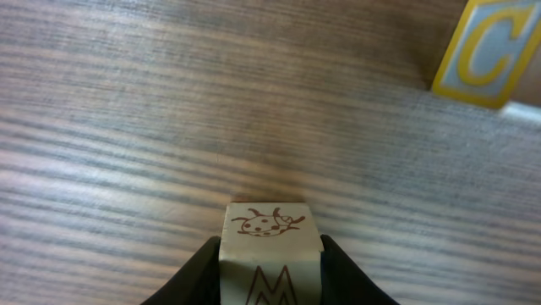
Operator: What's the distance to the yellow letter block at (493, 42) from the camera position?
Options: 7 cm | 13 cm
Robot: 7 cm
